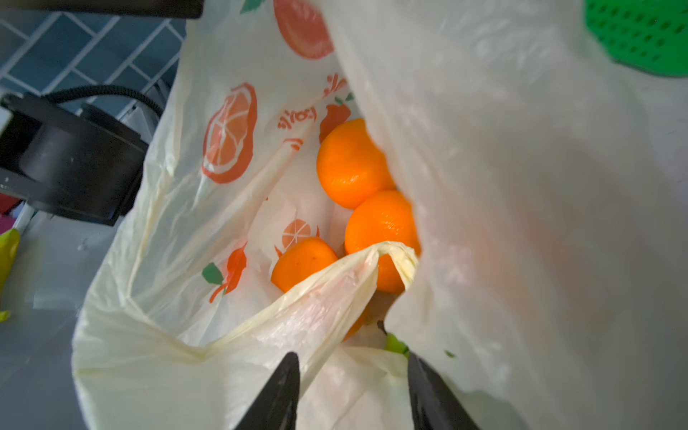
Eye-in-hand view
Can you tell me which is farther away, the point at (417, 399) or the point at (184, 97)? The point at (184, 97)
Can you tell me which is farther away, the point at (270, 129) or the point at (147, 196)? The point at (270, 129)
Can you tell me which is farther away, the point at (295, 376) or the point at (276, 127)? The point at (276, 127)
